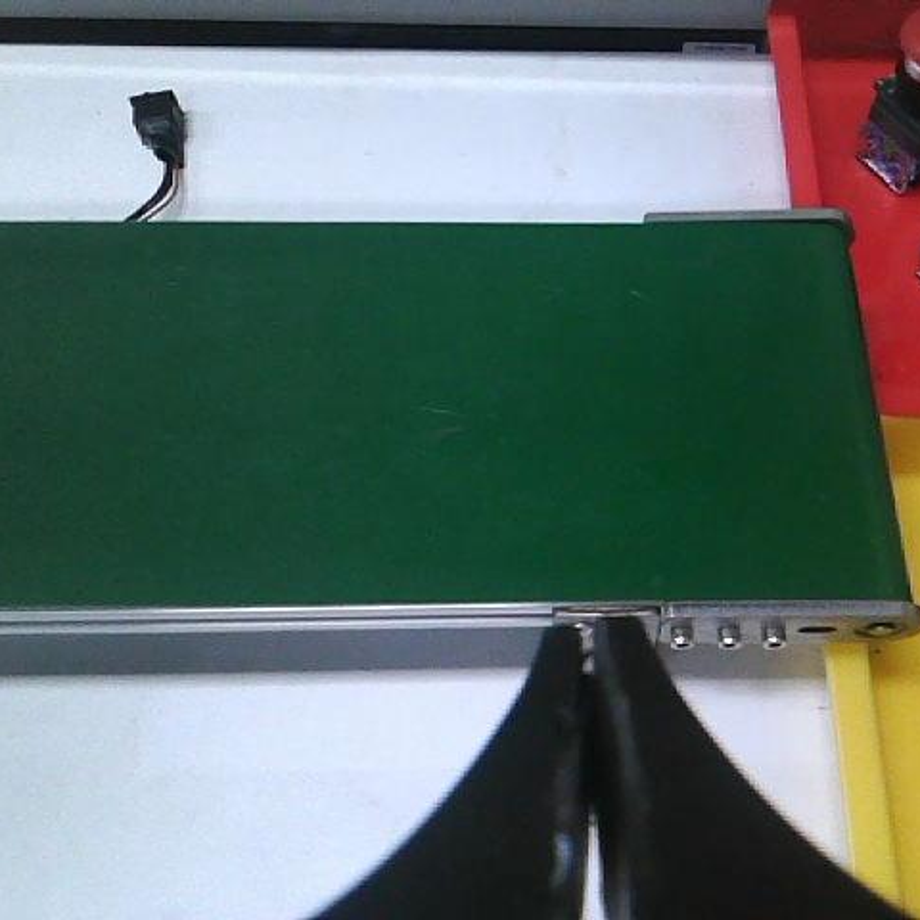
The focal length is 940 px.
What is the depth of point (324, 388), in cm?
31.9
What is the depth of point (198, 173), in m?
0.46
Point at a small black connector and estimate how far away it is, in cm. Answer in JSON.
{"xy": [158, 114], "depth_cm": 45.4}
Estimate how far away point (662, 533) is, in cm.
29.6
